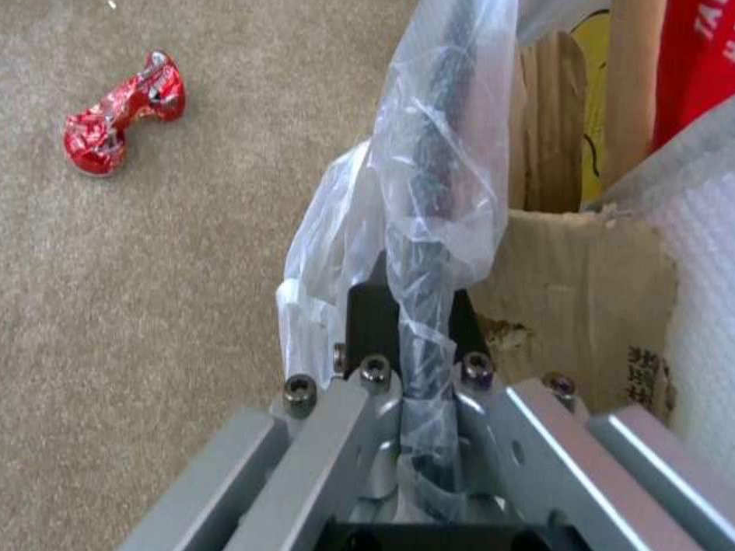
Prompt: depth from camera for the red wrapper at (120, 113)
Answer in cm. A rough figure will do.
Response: I'd say 38 centimetres.

